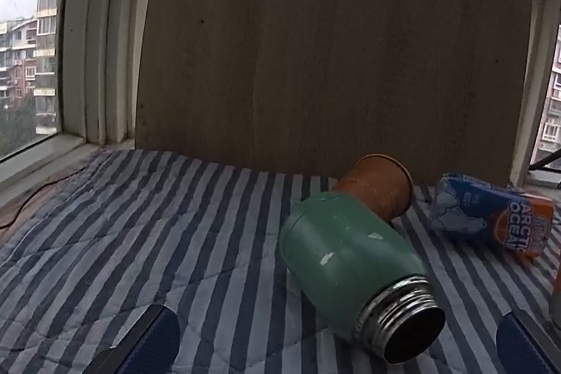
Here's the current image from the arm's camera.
Quick check: width of the green metal cup?
a: 2.8 inches b: 3.9 inches
Answer: a: 2.8 inches
Check which of the green metal cup and the wooden board is farther from the camera.
a: the green metal cup b: the wooden board
Answer: b: the wooden board
